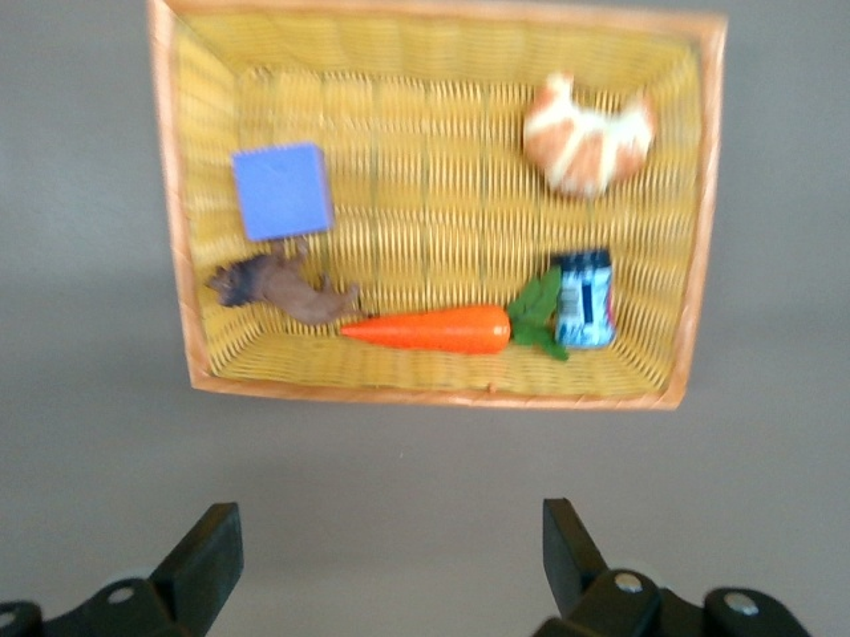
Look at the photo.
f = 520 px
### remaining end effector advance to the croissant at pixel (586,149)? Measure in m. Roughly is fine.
0.24 m

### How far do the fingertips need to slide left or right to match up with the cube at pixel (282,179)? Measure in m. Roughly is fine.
Left by 0.09 m

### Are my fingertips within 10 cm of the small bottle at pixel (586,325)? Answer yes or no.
No

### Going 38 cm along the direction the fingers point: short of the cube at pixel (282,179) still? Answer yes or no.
No

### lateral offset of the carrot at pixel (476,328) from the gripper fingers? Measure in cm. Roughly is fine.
Right by 5 cm

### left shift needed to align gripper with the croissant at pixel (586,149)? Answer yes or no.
No

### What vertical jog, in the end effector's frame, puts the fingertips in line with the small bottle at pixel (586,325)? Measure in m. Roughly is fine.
Up by 0.03 m

